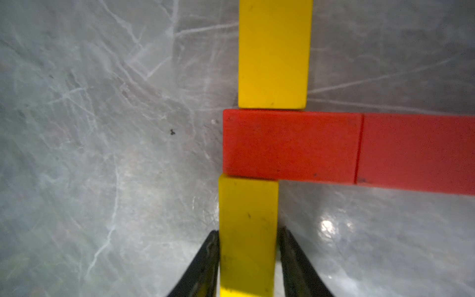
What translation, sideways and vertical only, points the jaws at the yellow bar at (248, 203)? 0.002 meters to the right, 0.028 meters up
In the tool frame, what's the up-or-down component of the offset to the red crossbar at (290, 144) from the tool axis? 0.056 meters up
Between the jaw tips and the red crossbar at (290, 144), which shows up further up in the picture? the red crossbar at (290, 144)
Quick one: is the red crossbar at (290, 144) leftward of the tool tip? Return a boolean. false
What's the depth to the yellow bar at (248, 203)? 0.081 meters
